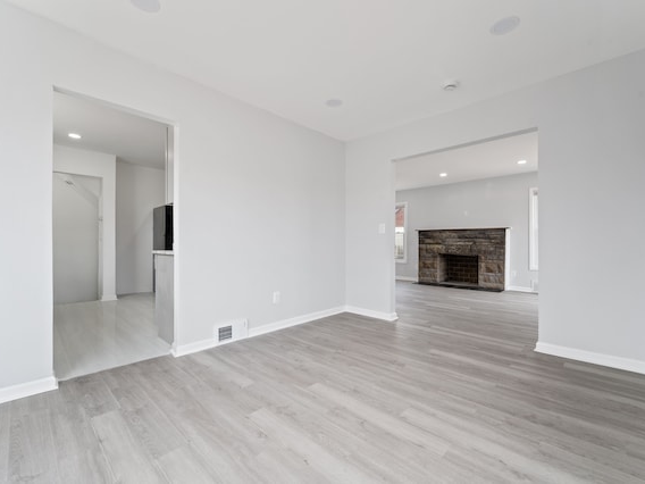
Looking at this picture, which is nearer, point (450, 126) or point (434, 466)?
point (434, 466)

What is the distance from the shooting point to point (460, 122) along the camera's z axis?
3308 mm

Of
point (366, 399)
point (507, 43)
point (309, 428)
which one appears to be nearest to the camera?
point (309, 428)

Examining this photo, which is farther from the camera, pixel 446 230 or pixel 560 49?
pixel 446 230

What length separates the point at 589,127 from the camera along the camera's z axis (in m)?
2.57

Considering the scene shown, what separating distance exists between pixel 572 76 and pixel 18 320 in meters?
4.67

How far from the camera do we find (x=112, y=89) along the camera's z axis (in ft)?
7.67

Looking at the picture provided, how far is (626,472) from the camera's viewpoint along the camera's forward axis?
1.31 meters

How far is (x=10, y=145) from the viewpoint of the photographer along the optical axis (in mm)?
1926

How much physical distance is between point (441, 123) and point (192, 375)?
3556 millimetres

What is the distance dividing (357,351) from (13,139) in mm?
2993

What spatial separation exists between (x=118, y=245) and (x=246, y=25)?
5.35 m

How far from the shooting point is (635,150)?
2382mm

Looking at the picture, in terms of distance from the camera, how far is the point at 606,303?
2.49m

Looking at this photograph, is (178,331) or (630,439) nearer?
(630,439)

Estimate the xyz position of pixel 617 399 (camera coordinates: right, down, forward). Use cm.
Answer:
(190, 101, 194)

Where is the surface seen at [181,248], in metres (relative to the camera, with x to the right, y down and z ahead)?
(-1.28, 0.06, 2.71)

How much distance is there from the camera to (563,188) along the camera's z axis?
2.69 meters

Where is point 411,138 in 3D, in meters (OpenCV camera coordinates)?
(1.11, -1.29, 3.73)

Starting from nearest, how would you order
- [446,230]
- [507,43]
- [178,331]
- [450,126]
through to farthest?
1. [507,43]
2. [178,331]
3. [450,126]
4. [446,230]

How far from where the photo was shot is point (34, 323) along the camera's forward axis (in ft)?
6.58

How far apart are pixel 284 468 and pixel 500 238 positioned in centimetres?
666

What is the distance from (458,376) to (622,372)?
1.33m
